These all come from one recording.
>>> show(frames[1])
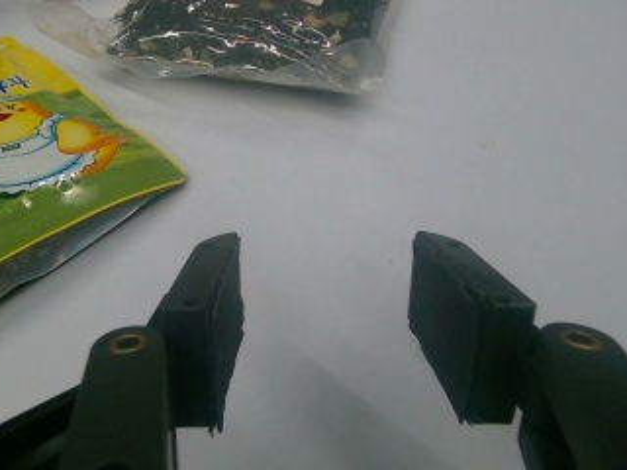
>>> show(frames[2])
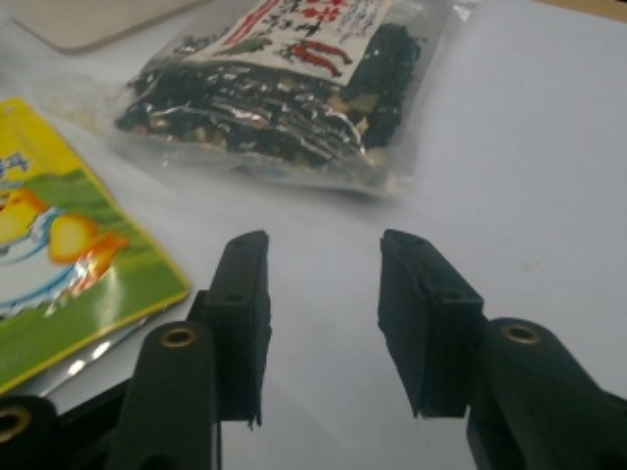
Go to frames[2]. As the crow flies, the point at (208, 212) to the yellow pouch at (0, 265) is 85 millimeters.
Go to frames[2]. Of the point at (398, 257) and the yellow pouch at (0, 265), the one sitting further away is the yellow pouch at (0, 265).
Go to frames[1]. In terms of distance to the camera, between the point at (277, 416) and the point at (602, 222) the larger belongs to the point at (602, 222).
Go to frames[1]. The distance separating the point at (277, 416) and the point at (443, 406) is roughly 50 millimeters.
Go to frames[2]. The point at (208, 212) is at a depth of 199 millimeters.
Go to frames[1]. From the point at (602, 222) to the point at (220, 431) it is 163 millimeters.
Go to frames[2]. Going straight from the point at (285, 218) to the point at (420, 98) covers 124 millimeters.
